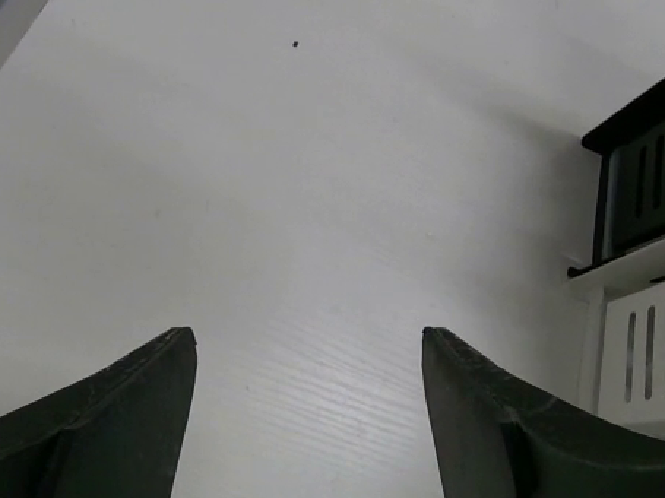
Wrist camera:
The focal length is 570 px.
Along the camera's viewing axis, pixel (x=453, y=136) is 36.7 cm out.
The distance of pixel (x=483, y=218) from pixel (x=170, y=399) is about 26.5 cm.
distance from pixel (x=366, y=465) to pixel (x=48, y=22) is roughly 28.8 cm
